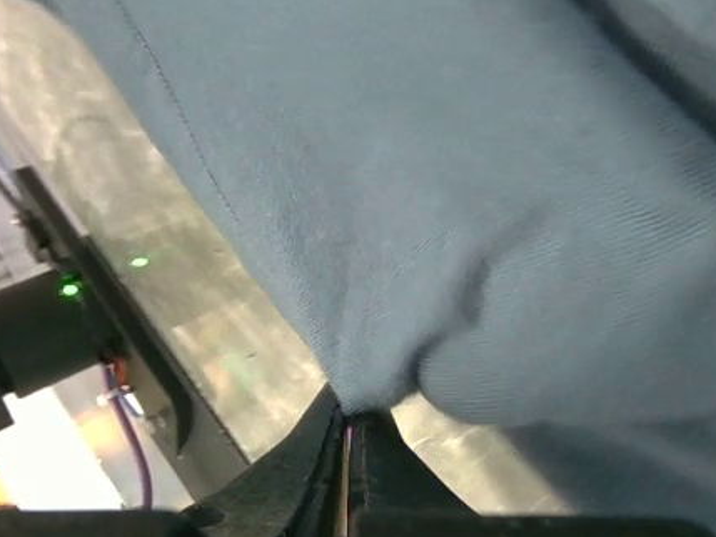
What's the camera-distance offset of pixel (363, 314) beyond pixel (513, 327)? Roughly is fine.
Around 2 centimetres deeper.

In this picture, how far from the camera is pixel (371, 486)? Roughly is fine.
Approximately 8 centimetres.

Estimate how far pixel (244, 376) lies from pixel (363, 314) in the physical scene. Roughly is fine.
About 15 centimetres.

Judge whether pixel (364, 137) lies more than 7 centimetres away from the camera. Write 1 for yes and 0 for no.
1

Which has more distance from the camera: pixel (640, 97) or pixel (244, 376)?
The more distant is pixel (244, 376).

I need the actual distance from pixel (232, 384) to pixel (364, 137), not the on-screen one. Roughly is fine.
Looks like 19 centimetres.

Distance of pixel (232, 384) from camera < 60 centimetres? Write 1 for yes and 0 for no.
1

